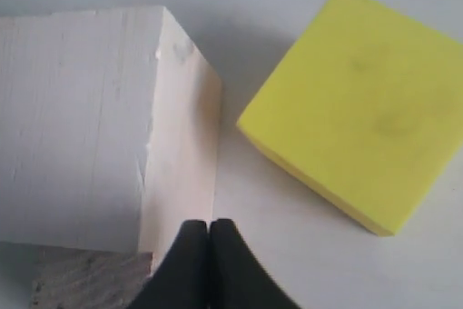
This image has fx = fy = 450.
Let me know the depth of the yellow cube seen at 370,103. [mm]
143 mm

The large pale wooden cube seen at 82,148: still ahead of the fingertips after they advance 60 mm in the direction they face? Yes or no?
no

Which way is the large pale wooden cube seen at 82,148 from the fingertips, left or right, and how far? [mm]
left by 40 mm

Which way is the yellow cube seen at 370,103 from the fingertips, left or right, and how far? [mm]
right by 52 mm

